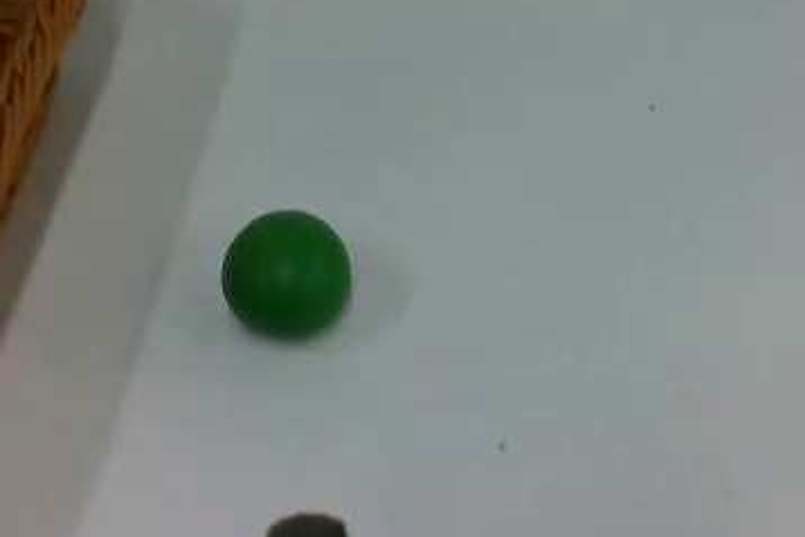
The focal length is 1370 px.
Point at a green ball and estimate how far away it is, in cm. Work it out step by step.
Position in the image: (286, 268)
Edge pixels: (223, 275), (349, 275)
Size in pixels = 349 − 223 = 126 px
Physical size ≈ 4.3 cm
Depth = focal length × physical size ÷ size in pixels = 1370 × 4.3 ÷ 126 = 46.8 cm
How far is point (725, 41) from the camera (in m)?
0.582
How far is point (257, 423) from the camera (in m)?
0.459
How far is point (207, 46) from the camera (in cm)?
58.3
